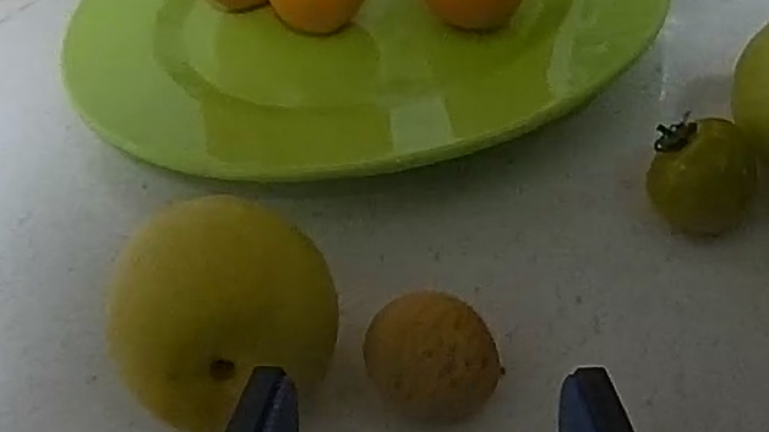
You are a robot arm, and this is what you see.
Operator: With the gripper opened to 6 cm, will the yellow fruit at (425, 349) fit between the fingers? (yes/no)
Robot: Yes
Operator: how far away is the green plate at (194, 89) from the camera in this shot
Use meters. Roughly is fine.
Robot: 0.23 m or so.
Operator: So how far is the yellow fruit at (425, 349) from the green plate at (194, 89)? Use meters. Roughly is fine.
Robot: Just about 0.13 m.
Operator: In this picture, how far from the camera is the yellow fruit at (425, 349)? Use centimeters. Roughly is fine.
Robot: Its depth is about 15 cm.
